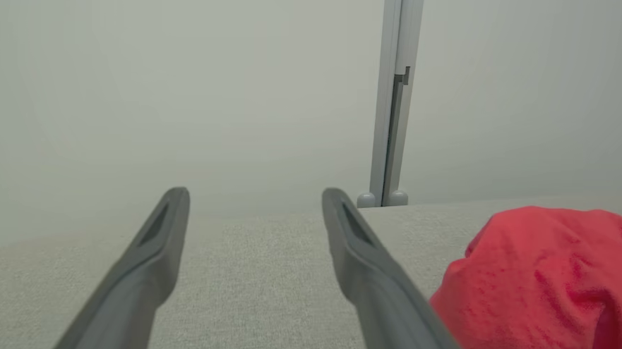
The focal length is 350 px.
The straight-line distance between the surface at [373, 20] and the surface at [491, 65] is 25.0 cm.
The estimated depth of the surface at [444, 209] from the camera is 46.6 cm.
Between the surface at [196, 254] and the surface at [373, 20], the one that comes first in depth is the surface at [196, 254].
